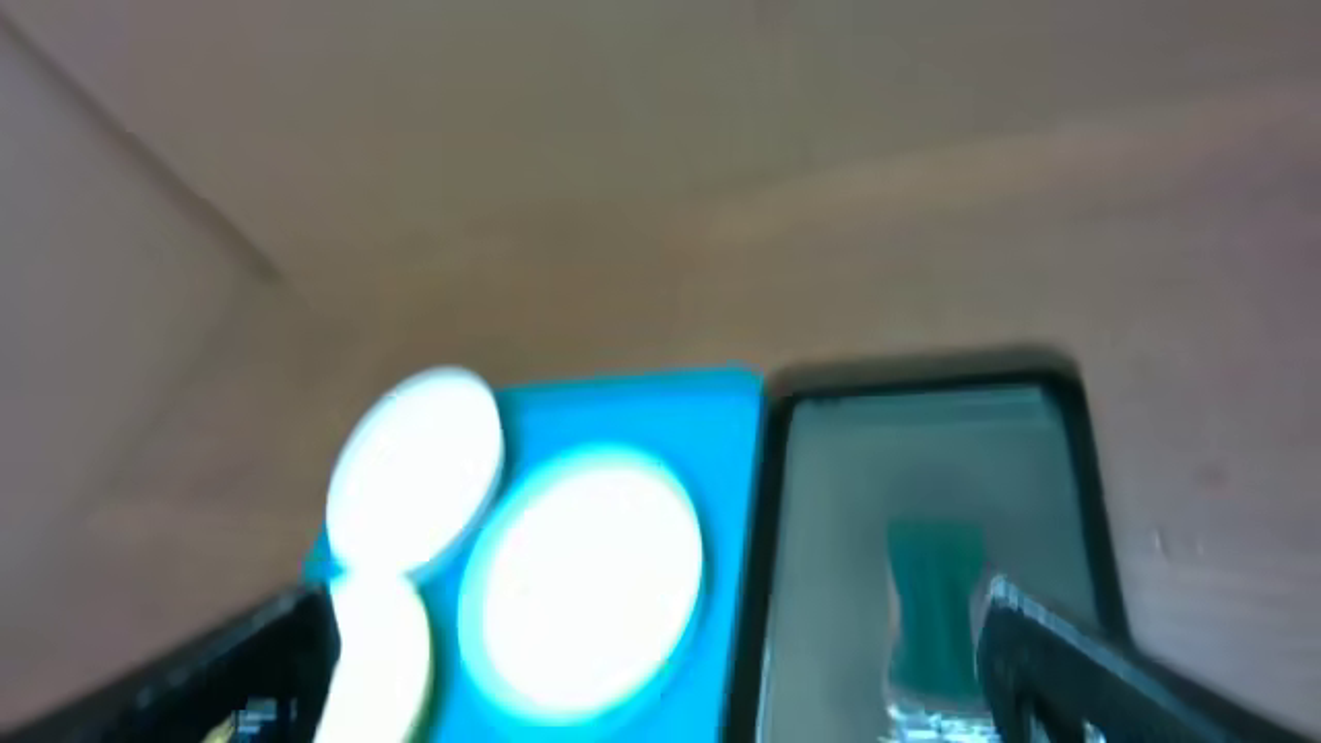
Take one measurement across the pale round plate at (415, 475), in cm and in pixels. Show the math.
True span ≈ 19.0 cm
Opposite edges: (337, 558), (490, 390)
Apparent span = √((490 - 337)² + (558 - 390)²) = 227 px
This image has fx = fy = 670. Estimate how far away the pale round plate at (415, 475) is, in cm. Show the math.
Depth = focal length · true span / apparent span = 670 · 19.0 / 227 = 56.1 cm
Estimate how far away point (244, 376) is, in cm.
86.9
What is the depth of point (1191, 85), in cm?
50.7
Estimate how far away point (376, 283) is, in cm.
86.8
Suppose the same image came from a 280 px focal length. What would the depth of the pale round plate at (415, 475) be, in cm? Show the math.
Depth = focal length · true span / apparent span = 280 · 19.0 / 227 = 23.4 cm
